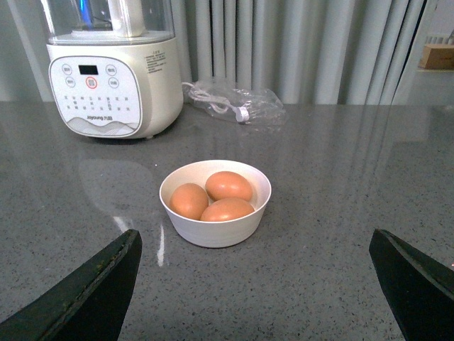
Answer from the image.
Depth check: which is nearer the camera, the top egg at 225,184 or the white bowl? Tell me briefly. The nearer one is the white bowl.
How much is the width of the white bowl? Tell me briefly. Roughly 10.9 centimetres.
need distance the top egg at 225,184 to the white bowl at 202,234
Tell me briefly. Looks like 7.5 centimetres.
